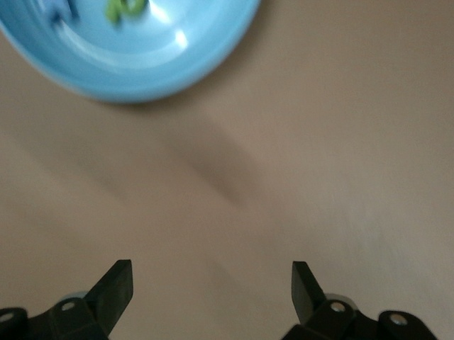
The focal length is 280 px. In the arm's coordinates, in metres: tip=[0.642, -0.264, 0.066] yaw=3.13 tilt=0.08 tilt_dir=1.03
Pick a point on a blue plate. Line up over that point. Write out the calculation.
Blue plate: at (142, 58)
Spot straight below the gripper: (220, 234)
Error right in the image ≈ -0.054 m
Error up in the image ≈ 0.140 m
Image right, in the arm's axes = (cos(yaw), sin(yaw)) = (cos(3.13), sin(3.13)) = (-1.000, 0.012)
Image up, in the arm's axes = (-sin(yaw), cos(yaw)) = (-0.012, -1.000)
Move = error right × image right + error up × image up = -0.054 × (-1.000, 0.012) + 0.140 × (-0.012, -1.000) = (0.052, -0.141) m
Target = tip + move = (0.642, -0.264) + (0.052, -0.141) = (0.694, -0.405) m
Length of the move = √(0.052² + (-0.141)²) = 0.150 m
Already lined up (within 0.02 m)? 0.150 ≥ 0.02, so no
